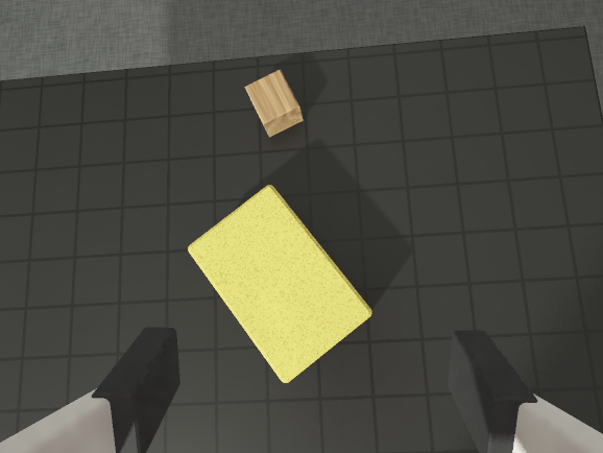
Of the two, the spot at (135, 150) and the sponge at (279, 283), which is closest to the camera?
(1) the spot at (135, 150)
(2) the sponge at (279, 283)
2
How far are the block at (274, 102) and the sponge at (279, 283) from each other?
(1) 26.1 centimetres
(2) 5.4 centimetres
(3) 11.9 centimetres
3
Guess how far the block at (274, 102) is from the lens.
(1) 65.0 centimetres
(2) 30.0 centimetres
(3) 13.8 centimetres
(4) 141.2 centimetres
2
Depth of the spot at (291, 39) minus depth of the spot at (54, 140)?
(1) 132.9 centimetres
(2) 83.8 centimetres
2
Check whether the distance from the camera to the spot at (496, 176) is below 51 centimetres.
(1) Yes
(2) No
1
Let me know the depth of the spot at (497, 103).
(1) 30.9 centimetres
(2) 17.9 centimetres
1
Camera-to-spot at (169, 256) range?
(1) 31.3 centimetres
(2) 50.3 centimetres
1
